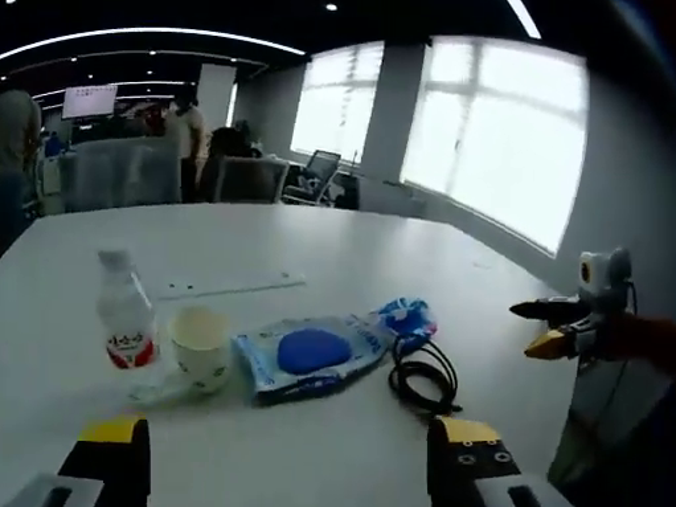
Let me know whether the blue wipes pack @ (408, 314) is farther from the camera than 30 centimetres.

yes

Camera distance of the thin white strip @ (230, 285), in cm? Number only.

49.2

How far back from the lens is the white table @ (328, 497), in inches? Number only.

7.4

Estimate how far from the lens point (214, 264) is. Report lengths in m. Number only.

0.556

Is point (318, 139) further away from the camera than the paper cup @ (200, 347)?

yes

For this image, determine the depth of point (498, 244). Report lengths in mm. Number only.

2209

